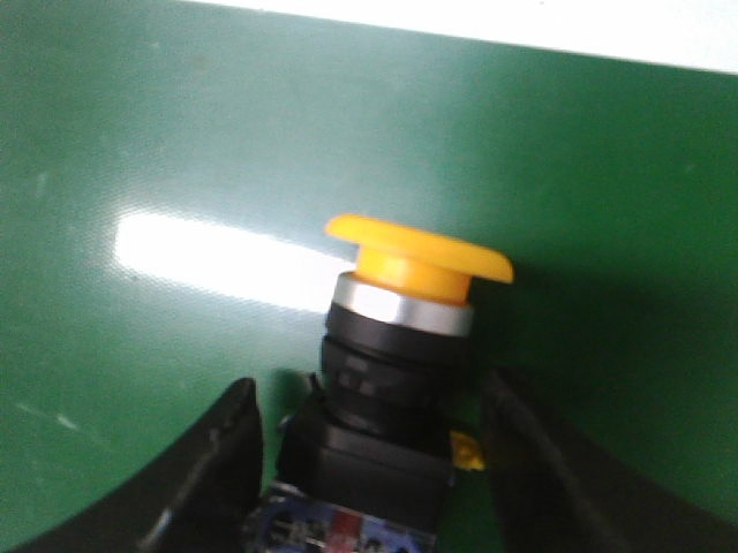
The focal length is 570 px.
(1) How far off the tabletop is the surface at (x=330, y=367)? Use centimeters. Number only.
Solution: 3.1
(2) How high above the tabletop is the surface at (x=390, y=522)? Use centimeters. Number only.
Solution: 3.6
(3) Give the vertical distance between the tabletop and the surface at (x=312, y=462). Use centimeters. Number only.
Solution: 3.7
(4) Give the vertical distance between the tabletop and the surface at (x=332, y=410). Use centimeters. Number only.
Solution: 3.2
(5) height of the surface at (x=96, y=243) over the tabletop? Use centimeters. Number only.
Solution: 0.0
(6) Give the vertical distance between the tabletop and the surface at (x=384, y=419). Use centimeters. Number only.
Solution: 3.4
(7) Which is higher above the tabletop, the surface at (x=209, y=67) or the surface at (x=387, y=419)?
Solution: surface at (x=387, y=419)
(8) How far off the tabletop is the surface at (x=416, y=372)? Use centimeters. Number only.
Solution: 3.4
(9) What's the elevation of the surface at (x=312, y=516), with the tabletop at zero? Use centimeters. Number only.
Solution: 3.7
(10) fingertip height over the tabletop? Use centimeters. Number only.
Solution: 1.8
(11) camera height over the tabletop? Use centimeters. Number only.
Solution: 13.5
